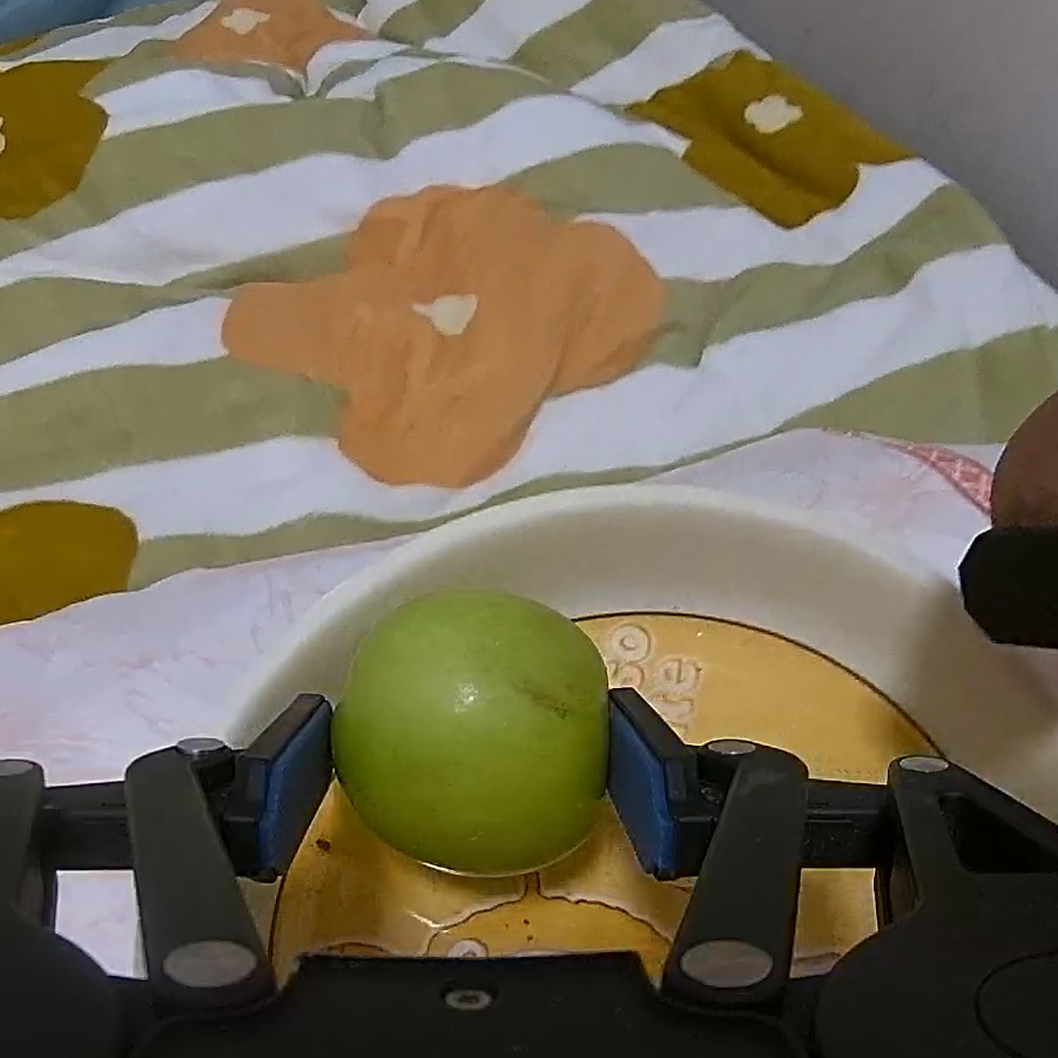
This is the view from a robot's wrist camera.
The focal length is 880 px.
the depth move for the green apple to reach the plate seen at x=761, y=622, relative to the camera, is farther
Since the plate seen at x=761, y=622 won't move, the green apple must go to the right in the image to meet it.
